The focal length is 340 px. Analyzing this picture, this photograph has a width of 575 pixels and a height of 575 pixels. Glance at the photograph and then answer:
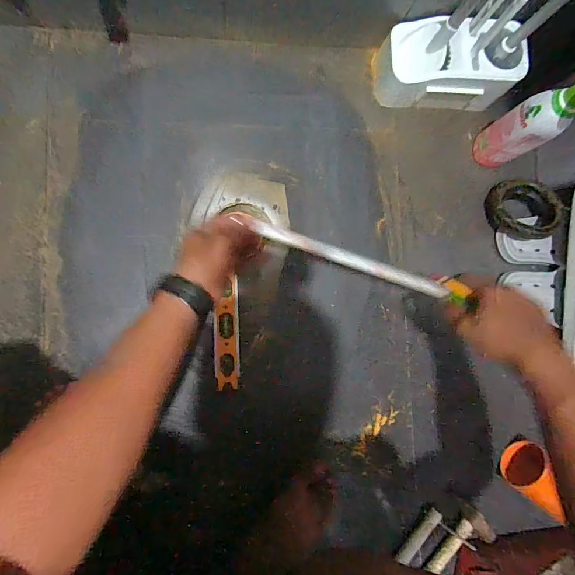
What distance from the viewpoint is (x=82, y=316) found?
1.748ft

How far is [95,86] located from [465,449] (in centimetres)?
87.5

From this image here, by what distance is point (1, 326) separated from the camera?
0.50 m

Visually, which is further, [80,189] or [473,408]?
[473,408]

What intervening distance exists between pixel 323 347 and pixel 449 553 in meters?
0.39

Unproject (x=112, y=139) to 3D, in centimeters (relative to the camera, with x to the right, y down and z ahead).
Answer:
(-29.2, -24.7, 55.9)

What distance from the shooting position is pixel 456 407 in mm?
614

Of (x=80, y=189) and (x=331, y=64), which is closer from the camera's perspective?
(x=80, y=189)

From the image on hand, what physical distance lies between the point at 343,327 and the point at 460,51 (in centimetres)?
48.8

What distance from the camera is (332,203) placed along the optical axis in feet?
2.00

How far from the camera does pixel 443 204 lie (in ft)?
2.09

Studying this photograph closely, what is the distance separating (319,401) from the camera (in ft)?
1.94

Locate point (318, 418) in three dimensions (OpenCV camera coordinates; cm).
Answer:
(5.2, 22.0, 58.5)

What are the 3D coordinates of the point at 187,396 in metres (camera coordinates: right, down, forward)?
(-0.157, 0.170, 0.538)

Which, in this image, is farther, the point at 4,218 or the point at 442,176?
the point at 442,176

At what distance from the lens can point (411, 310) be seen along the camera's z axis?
60.9 centimetres

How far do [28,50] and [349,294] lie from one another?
633 mm

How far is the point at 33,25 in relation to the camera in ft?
1.62

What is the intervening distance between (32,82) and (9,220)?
218 millimetres

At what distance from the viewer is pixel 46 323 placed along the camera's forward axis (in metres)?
0.52

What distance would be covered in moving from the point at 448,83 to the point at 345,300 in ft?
1.30
